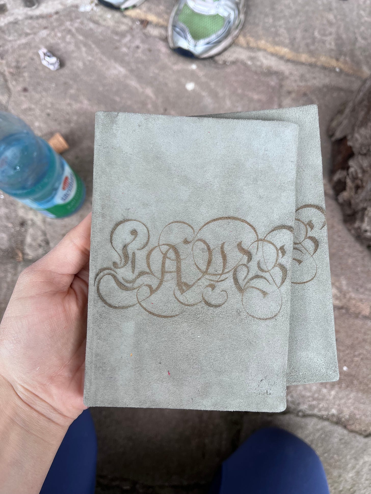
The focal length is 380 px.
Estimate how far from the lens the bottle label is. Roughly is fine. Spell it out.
Forty-seven centimetres

